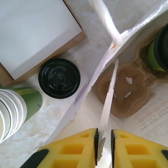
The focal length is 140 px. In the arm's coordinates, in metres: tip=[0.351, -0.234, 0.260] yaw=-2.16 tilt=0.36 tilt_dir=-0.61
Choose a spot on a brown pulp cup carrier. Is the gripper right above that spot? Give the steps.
Brown pulp cup carrier: pixel (128, 94)
Where the gripper would land: (104, 91)
Gap right in the image ≈ 0.060 m
Gap up in the image ≈ -0.013 m
Image right, in the arm's axes = (cos(yaw), sin(yaw)) = (cos(-2.16), sin(-2.16)) = (-0.556, -0.831)
Image up, in the arm's axes = (-sin(yaw), cos(yaw)) = (0.831, -0.556)
Move = gap right × image right + gap up × image up = 0.060 × (-0.556, -0.831) + (-0.013) × (0.831, -0.556) = (-0.044, -0.043) m
Target = tip + move = (0.351, -0.234) + (-0.044, -0.043) = (0.307, -0.277) m
Length of the move = √((-0.044)² + (-0.043)²) = 0.062 m
Lined up (within 0.02 m)? 0.062 ≥ 0.02, so no
